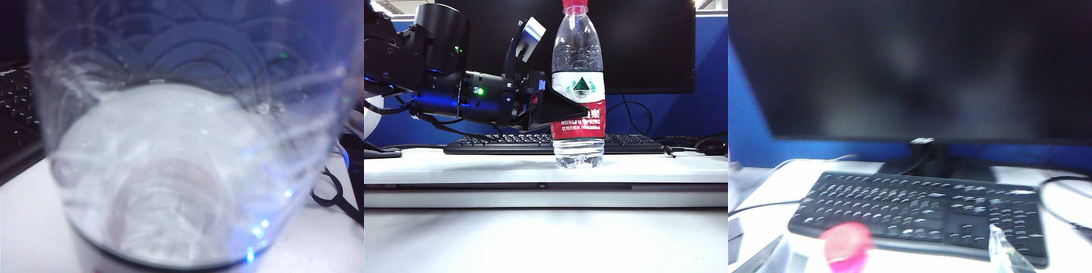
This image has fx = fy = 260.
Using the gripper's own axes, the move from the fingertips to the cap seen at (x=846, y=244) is 4 cm to the left, 7 cm down and 5 cm forward.
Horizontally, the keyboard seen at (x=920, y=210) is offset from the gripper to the right.
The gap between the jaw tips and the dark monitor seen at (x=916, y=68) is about 32 cm.
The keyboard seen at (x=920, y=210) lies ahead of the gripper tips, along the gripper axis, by 26 cm.
